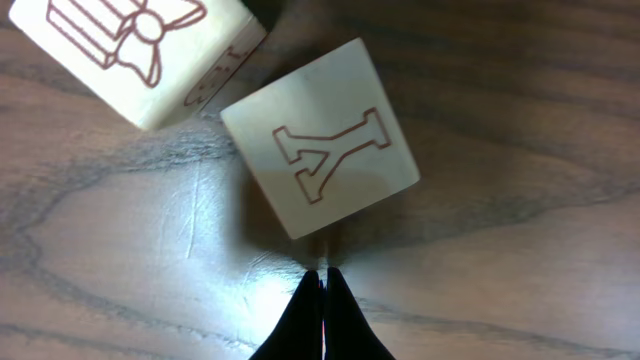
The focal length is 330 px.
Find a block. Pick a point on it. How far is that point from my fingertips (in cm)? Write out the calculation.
Where the fingertips would meet: at (316, 297), depth ~ 9.5 cm
Block: at (314, 128), depth ~ 7.1 cm
Ahead = object depth - fingertip depth = 7.1 - 9.5 = -2.4 cm
Right of the fingertips ~ 0.0 cm
Down from the fingertips ~ -4.6 cm
Straight-line distance = sqrt(ahead**2 + right**2 + down**2) = sqrt((-2.4)**2 + 0.0**2 + (-4.6)**2) = 5.2 cm
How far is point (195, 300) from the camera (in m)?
0.106
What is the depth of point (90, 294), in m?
0.105
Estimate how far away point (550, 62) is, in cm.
8.8
